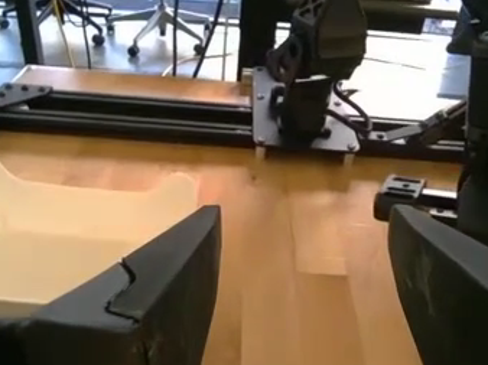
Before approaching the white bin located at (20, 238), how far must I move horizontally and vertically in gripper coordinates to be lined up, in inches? Left by 8.6 in, down by 6.0 in
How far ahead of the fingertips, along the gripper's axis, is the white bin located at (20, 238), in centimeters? Roughly 24.5 cm
